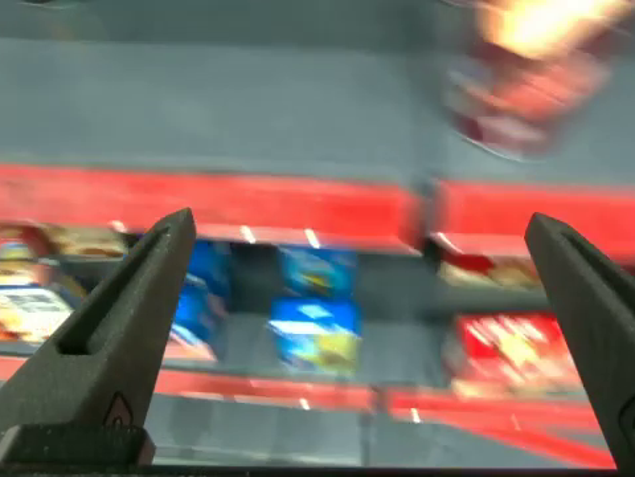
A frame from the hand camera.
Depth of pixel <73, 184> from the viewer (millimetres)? 280
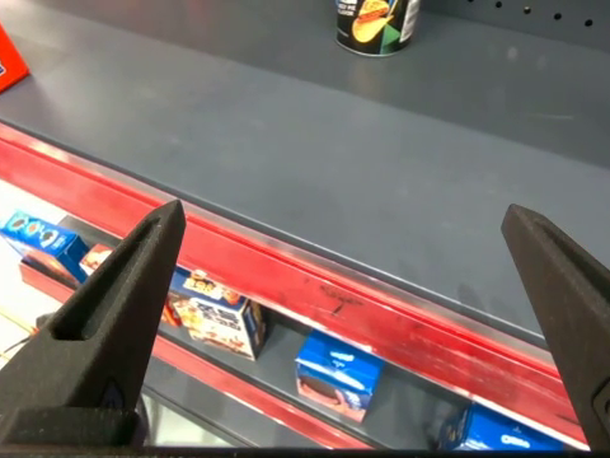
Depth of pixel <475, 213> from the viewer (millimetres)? 281
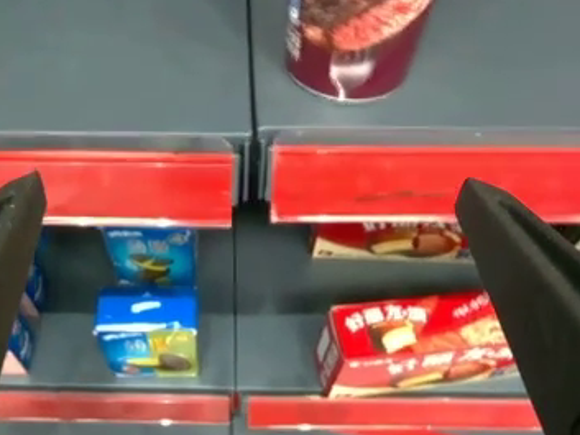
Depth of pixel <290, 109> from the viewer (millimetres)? 272
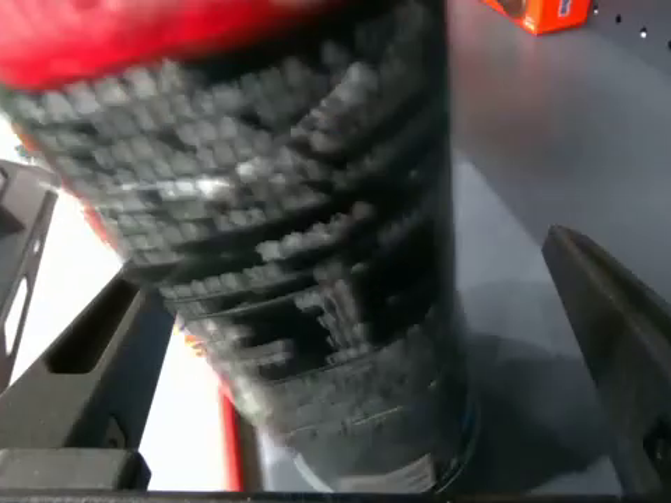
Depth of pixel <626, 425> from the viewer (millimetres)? 89
